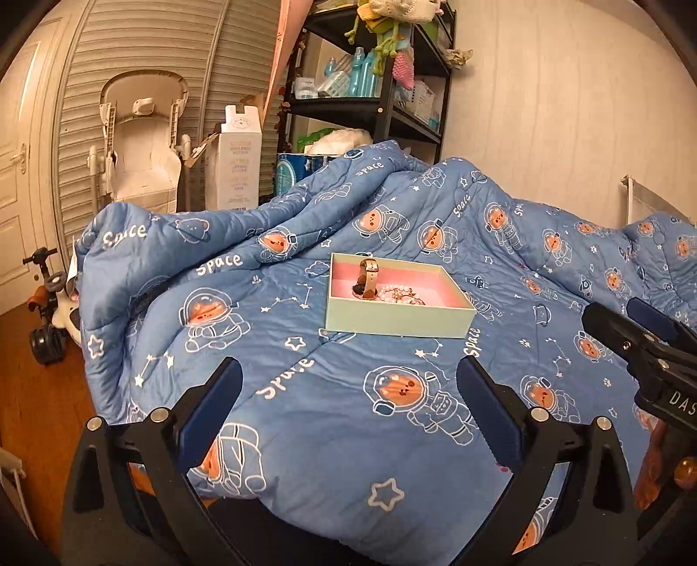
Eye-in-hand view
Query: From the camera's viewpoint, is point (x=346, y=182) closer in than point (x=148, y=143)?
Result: yes
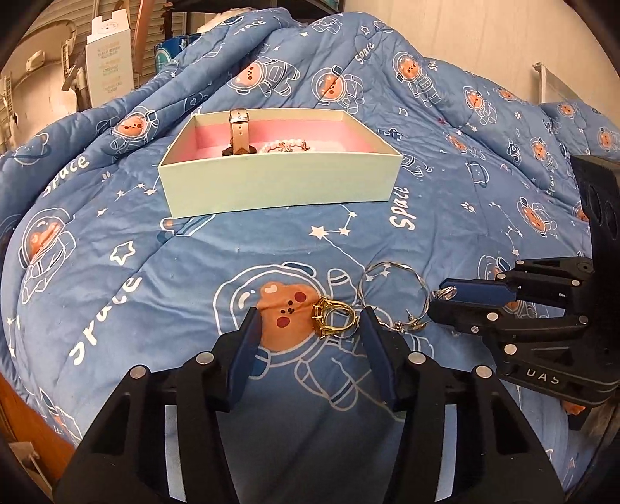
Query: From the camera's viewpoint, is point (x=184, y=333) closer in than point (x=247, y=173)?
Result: yes
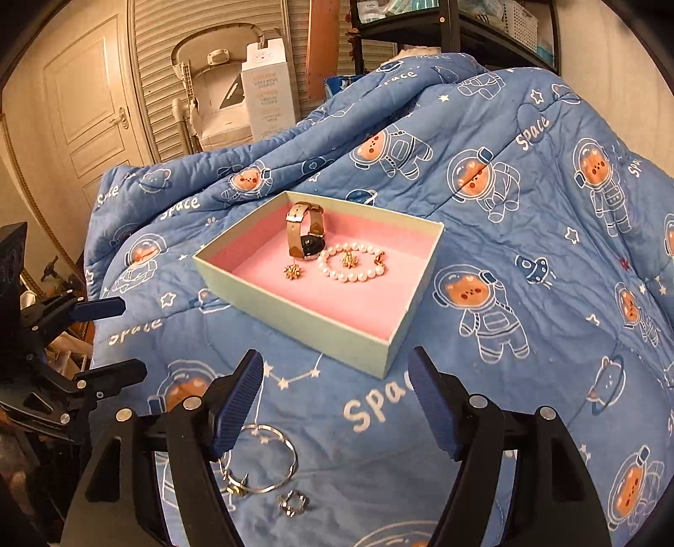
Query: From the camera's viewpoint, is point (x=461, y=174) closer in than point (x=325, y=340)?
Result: no
